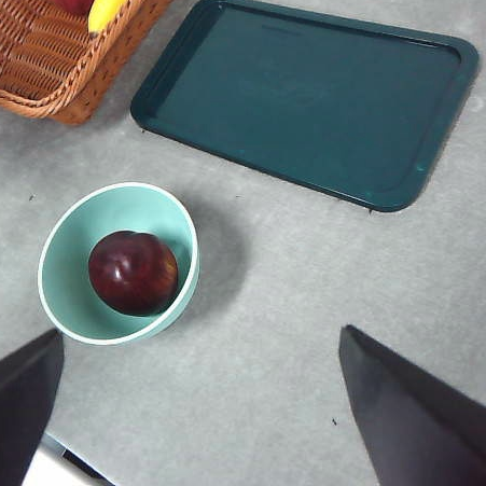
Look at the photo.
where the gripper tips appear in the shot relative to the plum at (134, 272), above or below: below
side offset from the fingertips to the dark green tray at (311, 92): right: 9.4cm
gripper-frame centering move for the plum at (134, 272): left: 4.6cm, then down: 7.5cm
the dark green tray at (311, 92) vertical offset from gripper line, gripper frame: up: 2.9cm
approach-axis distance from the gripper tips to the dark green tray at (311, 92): 32.3cm
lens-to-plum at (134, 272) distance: 32.6cm
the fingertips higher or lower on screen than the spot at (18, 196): lower
